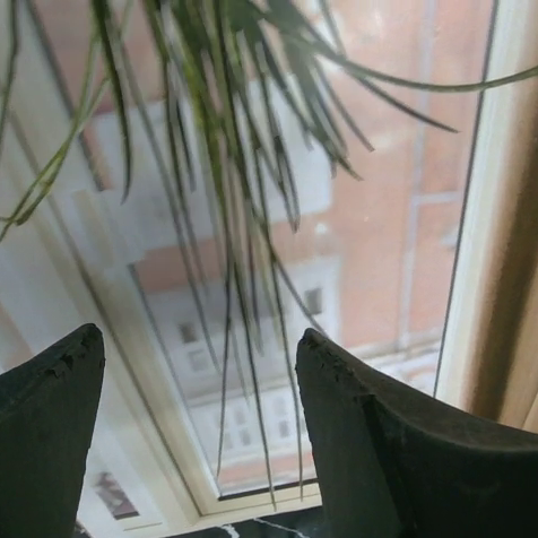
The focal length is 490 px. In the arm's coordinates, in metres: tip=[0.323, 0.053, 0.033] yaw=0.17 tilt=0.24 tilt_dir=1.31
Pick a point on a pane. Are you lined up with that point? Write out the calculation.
Pane: at (365, 254)
Spot straight below the gripper: (195, 309)
Gap right in the image ~ 0.052 m
Gap up in the image ~ 0.018 m
Image right, in the arm's axes = (cos(yaw), sin(yaw)) = (cos(0.17), sin(0.17)) = (0.986, 0.169)
Image up, in the arm's axes = (-sin(yaw), cos(yaw)) = (-0.169, 0.986)
Move = gap right * image right + gap up * image up = 0.052 * (0.986, 0.169) + 0.018 * (-0.169, 0.986) = (0.048, 0.027) m
Target = tip + move = (0.323, 0.053) + (0.048, 0.027) = (0.371, 0.080) m
Distance to move = sqrt(0.048**2 + 0.027**2) = 0.055 m
Lined up (within 0.02 m)? 0.055 >= 0.02, so no
